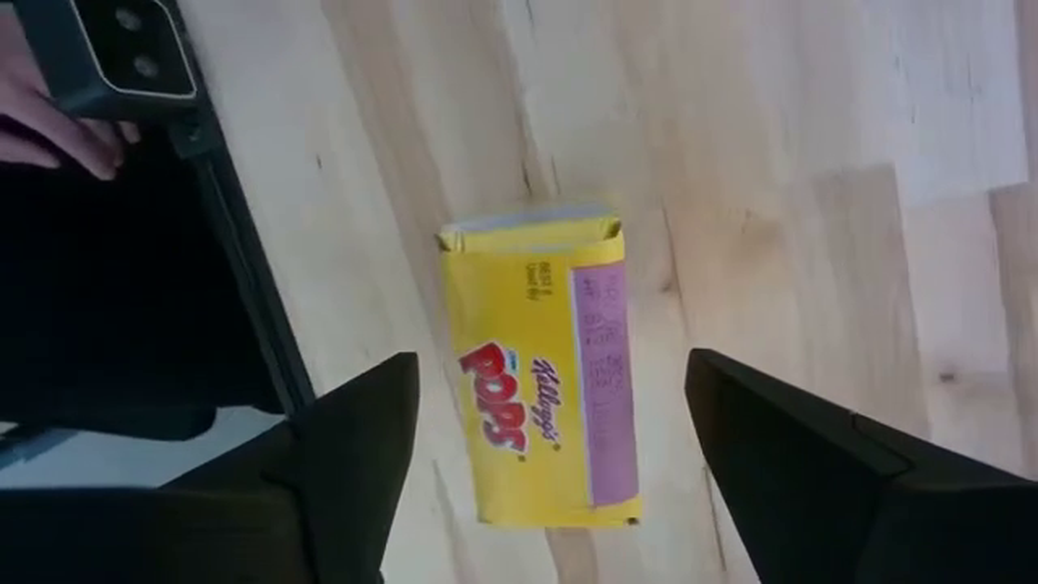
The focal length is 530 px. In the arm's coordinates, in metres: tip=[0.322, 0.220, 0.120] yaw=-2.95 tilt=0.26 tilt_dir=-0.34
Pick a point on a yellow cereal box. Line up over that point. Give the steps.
Yellow cereal box: at (544, 390)
Spot straight below the gripper: (567, 381)
Error right in the picture ≈ -0.005 m
Error up in the picture ≈ -0.001 m
Picture right, in the arm's axes = (cos(yaw), sin(yaw)) = (cos(-2.95), sin(-2.95)) = (-0.982, -0.190)
Picture up, in the arm's axes = (-sin(yaw), cos(yaw)) = (0.190, -0.982)
Move = error right · picture right + error up · picture up = -0.005 · (-0.982, -0.190) + (-0.001) · (0.190, -0.982) = (0.005, 0.002) m
Target = tip + move = (0.322, 0.220) + (0.005, 0.002) = (0.327, 0.222) m
Length of the move = √(0.005² + 0.002²) = 0.005 m
Lined up already (within 0.02 m)? 0.005 < 0.02, so yes
